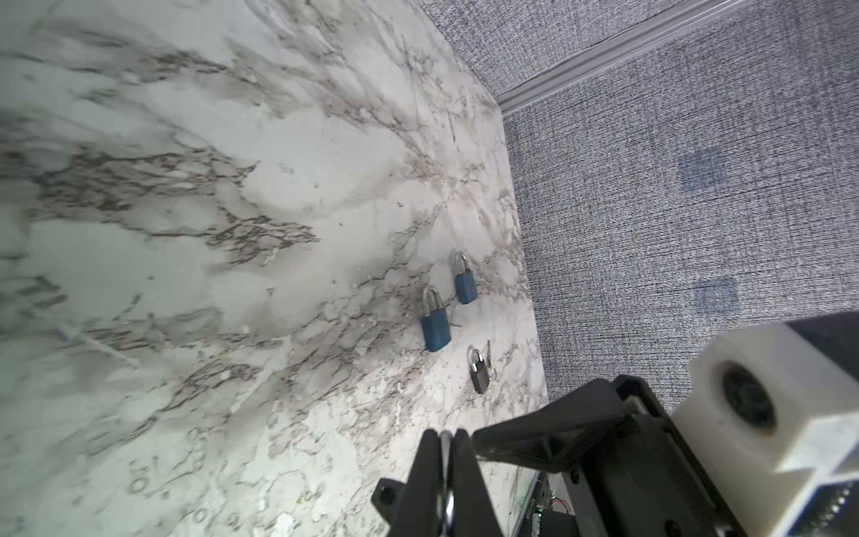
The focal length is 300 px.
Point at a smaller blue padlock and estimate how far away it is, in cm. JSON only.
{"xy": [463, 282], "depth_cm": 38.3}
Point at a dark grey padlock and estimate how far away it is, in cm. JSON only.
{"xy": [478, 366], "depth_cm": 39.3}
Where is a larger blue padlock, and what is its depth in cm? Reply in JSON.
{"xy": [434, 321], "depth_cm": 31.0}
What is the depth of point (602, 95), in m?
0.66
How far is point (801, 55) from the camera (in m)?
0.52
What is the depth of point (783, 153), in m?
0.53
